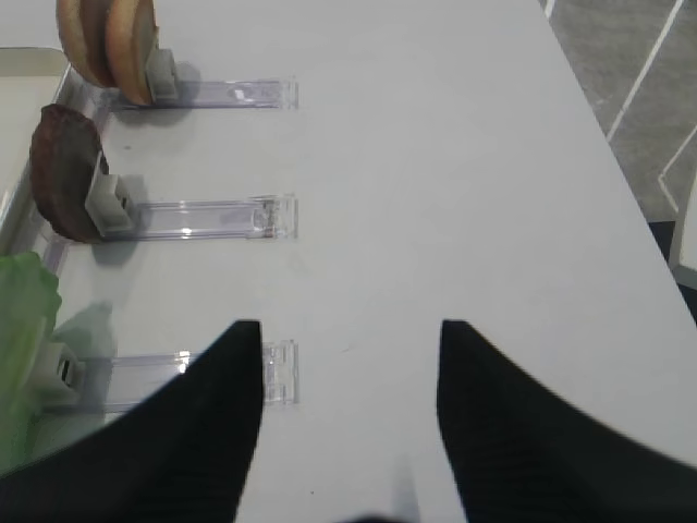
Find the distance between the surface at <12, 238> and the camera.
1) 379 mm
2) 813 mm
1
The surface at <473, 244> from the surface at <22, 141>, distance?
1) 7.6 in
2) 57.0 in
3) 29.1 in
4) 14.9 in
4
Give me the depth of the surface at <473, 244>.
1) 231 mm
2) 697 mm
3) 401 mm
3
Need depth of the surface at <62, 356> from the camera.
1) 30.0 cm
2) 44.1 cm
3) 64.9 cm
1
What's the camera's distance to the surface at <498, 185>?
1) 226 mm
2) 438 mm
2
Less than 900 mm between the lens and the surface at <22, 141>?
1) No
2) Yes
2
